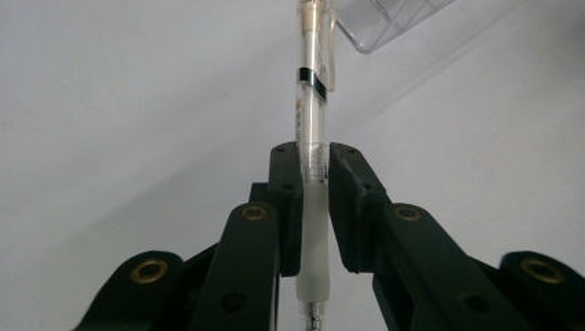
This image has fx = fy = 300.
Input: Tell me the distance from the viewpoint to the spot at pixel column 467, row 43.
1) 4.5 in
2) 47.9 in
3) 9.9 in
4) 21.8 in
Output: 3
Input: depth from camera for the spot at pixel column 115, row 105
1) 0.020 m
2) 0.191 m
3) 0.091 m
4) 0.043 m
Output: 2
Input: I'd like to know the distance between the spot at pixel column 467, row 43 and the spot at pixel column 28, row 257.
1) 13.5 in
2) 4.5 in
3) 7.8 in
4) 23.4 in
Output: 1
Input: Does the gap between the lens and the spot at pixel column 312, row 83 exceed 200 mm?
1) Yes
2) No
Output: 2
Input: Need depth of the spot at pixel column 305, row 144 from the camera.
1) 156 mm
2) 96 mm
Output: 2
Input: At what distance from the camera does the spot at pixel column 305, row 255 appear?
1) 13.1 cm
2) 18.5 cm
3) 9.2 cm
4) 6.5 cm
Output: 3
